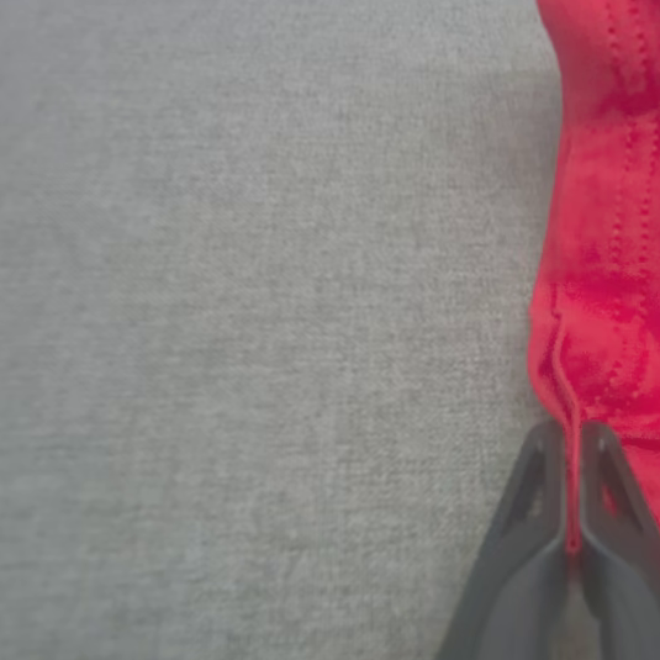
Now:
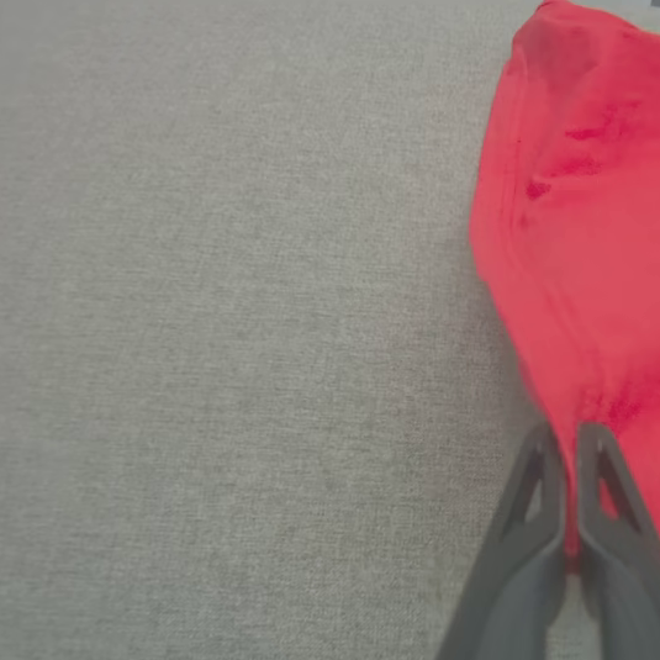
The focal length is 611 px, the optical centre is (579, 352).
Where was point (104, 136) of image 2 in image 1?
out of view
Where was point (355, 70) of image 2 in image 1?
[85, 27]
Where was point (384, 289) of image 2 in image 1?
[33, 494]
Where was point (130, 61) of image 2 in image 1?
out of view
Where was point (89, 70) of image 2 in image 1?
out of view
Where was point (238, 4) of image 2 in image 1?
out of view
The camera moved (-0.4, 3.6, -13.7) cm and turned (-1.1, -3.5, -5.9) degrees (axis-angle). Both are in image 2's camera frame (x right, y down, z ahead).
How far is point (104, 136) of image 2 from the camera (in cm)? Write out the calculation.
In image 1: out of view, so can't triangulate
Estimated depth ≈ 26.2 cm
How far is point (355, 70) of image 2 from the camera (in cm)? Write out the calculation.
In image 1: (85, 27)
Lens distortion: too large to triangulate
Estimated depth ≈ 30.9 cm
